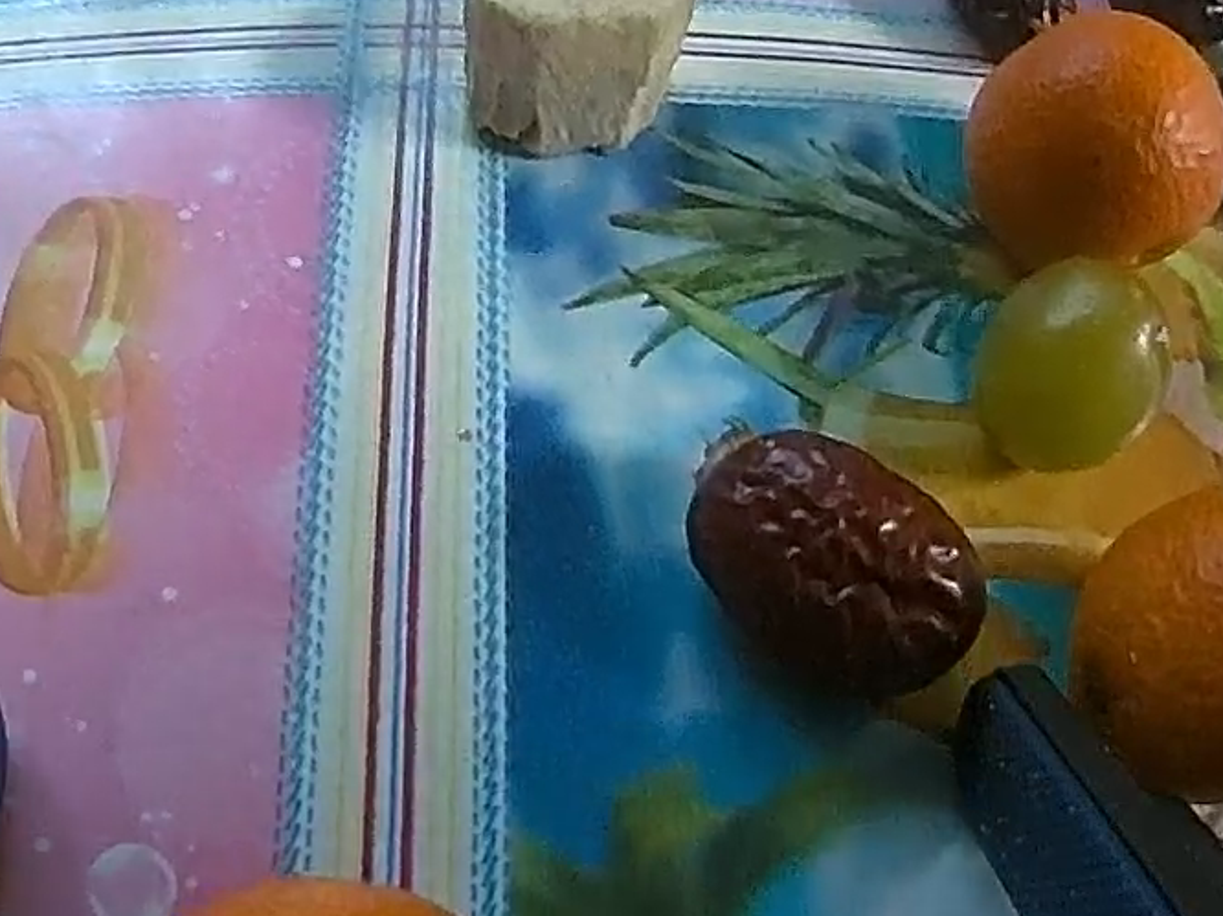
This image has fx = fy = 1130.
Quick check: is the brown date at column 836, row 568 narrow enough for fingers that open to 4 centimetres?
yes
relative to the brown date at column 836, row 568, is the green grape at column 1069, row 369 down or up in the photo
up
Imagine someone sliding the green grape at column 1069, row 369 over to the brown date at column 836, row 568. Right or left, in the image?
left
